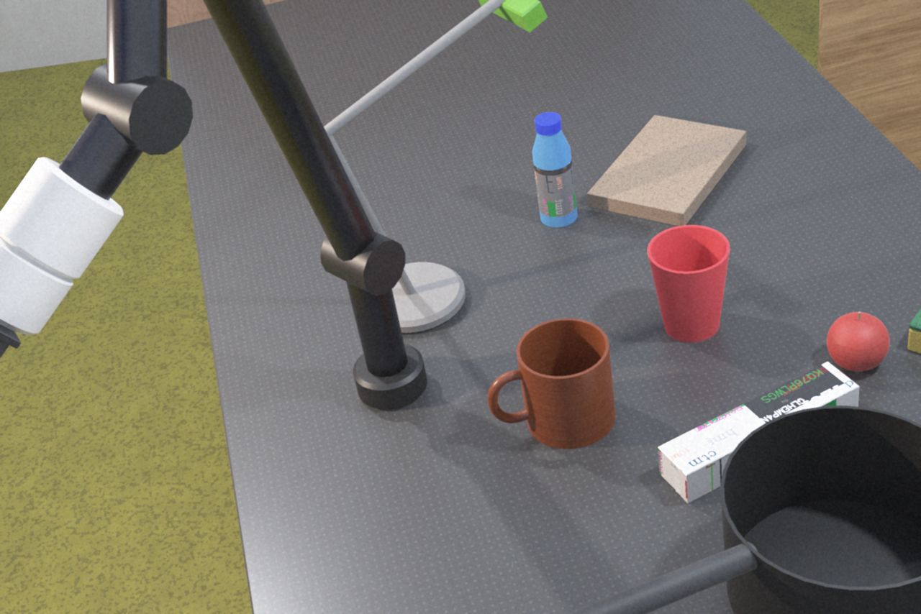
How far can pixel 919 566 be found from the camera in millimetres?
1129

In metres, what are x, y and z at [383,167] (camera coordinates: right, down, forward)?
(-0.103, -0.185, 1.763)

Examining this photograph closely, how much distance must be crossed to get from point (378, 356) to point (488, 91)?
25.50 inches

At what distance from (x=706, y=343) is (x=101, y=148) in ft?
2.258

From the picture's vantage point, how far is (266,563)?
1.243 metres

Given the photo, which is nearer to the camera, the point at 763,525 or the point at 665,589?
the point at 665,589

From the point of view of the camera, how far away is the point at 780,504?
119.5cm

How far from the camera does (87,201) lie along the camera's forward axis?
0.968 metres

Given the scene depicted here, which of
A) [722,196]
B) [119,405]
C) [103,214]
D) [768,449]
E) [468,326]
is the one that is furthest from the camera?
[119,405]

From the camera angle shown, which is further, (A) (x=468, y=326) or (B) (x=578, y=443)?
(A) (x=468, y=326)

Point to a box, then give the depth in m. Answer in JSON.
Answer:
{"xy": [668, 170], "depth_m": 1.626}

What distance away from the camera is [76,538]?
2.347 metres

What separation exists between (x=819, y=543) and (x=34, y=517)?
165.7 cm

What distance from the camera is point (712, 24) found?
1945 mm

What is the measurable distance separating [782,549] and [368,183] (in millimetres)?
795

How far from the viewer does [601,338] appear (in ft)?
4.252

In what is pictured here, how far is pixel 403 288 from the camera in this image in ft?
4.924

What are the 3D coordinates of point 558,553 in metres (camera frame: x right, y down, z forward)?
(0.089, 0.224, 1.202)
